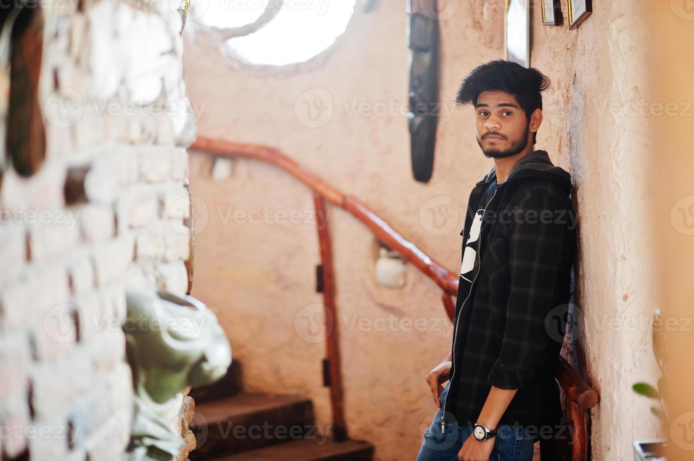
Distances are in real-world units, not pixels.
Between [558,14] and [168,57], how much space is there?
99 cm

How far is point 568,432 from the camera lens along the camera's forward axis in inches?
54.8

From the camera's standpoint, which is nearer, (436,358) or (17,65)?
(17,65)

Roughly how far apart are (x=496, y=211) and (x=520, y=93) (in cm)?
31

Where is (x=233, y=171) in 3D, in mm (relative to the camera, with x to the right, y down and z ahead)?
(-580, -303, 3033)

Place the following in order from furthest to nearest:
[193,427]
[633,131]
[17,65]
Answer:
1. [193,427]
2. [633,131]
3. [17,65]

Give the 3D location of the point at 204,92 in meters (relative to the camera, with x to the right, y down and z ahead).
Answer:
(-0.73, -0.71, 3.04)

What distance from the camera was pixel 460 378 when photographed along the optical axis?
1.41 metres

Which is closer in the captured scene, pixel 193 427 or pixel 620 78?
pixel 620 78

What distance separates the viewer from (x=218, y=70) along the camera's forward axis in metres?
3.00

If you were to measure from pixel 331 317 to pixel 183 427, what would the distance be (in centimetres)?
161

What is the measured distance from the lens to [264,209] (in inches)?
119

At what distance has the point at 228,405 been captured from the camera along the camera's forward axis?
9.32ft

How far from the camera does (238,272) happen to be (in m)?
3.07

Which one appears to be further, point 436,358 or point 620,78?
point 436,358

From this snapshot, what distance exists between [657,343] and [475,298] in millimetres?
430

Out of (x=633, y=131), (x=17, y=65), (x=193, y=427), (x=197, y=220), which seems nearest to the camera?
(x=17, y=65)

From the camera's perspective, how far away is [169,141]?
3.98 feet

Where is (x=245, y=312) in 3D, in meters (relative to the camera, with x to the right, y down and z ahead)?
(-0.53, 0.42, 3.07)

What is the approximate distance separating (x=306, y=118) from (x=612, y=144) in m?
1.94

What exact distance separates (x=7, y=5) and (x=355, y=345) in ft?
7.98

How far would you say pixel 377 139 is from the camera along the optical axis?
2.80 meters

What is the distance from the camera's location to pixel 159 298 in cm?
106
